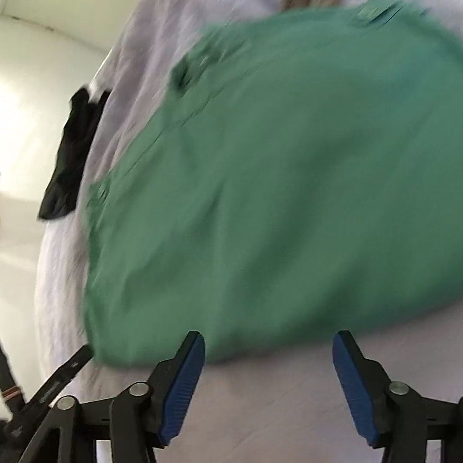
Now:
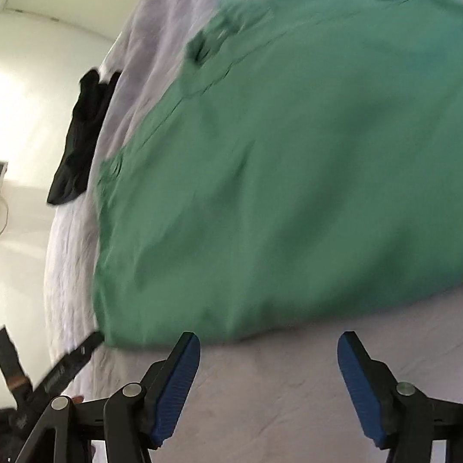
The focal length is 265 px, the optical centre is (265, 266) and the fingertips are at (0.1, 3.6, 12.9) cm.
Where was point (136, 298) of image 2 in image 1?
[123, 319]
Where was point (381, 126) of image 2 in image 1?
[346, 162]
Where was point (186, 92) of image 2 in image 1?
[168, 122]
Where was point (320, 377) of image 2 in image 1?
[290, 396]
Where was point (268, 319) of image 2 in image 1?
[238, 345]
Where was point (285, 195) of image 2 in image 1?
[254, 231]
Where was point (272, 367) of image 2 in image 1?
[246, 386]
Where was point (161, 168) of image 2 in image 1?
[144, 196]
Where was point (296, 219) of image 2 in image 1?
[263, 254]
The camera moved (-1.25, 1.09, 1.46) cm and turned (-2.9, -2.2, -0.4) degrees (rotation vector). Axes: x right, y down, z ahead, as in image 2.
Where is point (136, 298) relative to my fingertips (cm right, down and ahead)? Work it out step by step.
Match in image 1: (123, 319)
Lens distortion: too large to triangulate
Depth by eye ≈ 26.4 cm
Right of the camera ≈ -14.1 cm
Down from the camera ≈ 3.6 cm
Offset = (right, down, depth) - fingertips = (-14.1, 3.6, 26.4) - (0.1, 3.6, 12.9) = (-14.2, 0.0, 13.5) cm
Is that point where the fingertips would close? no
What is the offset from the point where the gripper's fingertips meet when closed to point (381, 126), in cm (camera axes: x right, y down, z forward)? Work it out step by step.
Match in image 1: (346, 162)
Lens distortion: too large to triangulate
Depth by eye ≈ 12.9 cm
Right of the camera ≈ 6.8 cm
Down from the camera ≈ -8.2 cm
Offset = (right, down, depth) - fingertips = (6.8, -8.2, 12.9) - (0.1, 3.6, 12.9) = (6.7, -11.8, 0.0) cm
Is that point where the fingertips would close? no
